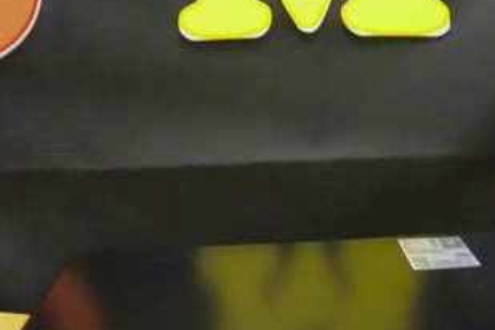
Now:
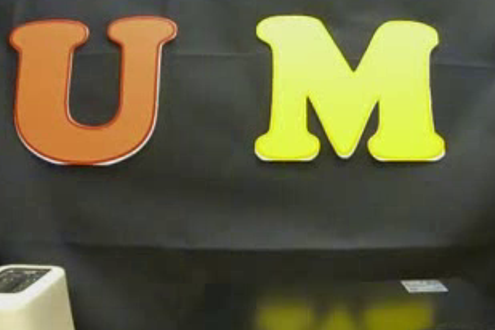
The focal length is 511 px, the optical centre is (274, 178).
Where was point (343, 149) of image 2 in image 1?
[306, 20]
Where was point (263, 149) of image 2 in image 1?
[191, 25]
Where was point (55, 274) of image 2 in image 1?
out of view
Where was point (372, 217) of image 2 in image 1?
[350, 116]
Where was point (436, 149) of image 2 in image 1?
[438, 20]
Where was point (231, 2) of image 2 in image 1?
out of view
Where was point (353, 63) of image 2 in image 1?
out of view
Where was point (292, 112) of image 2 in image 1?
out of view
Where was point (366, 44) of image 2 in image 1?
out of view
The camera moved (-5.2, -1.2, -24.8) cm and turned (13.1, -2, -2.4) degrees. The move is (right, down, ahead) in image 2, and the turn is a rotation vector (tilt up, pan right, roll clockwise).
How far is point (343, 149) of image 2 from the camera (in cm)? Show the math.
Match in image 1: (306, 20)
Lens distortion: too large to triangulate
Estimated depth ≈ 82.9 cm
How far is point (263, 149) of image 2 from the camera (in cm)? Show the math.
Match in image 1: (191, 25)
Lens distortion: too large to triangulate
Estimated depth ≈ 82.1 cm
